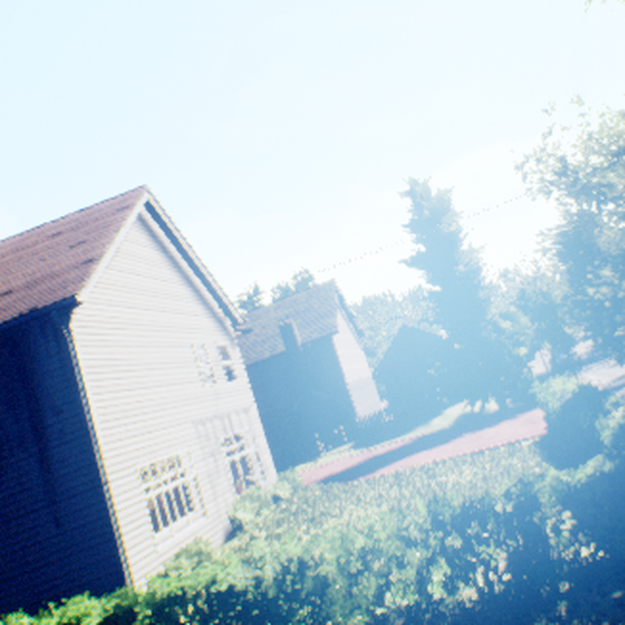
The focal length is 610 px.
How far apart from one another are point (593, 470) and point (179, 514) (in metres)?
20.4

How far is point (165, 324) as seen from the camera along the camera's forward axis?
805 inches

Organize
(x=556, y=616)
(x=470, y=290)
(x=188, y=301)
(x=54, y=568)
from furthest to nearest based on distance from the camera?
(x=470, y=290) > (x=188, y=301) > (x=54, y=568) > (x=556, y=616)

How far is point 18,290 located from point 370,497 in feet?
38.2

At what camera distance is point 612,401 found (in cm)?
1315

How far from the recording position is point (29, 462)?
15924 mm

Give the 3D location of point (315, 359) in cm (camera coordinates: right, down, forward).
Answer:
(55, 296, 4355)

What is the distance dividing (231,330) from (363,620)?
16723mm

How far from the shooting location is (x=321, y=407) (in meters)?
42.3

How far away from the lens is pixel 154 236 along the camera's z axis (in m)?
21.8

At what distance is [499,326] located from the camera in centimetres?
3374

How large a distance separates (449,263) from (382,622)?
82.8 ft

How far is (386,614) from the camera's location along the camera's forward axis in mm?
10569

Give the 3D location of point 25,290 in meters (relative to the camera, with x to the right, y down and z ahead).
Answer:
(-7.08, -0.74, 17.34)

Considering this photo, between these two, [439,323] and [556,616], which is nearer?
[556,616]

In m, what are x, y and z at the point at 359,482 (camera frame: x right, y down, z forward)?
(1.96, 6.10, 23.79)

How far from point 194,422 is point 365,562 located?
11109 millimetres

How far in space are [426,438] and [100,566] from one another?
1990 cm

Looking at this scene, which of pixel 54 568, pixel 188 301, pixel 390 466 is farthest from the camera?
pixel 390 466

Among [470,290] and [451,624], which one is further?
[470,290]

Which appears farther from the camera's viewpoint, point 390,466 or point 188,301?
point 390,466

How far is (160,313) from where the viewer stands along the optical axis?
2036 centimetres

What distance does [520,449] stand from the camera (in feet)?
69.8
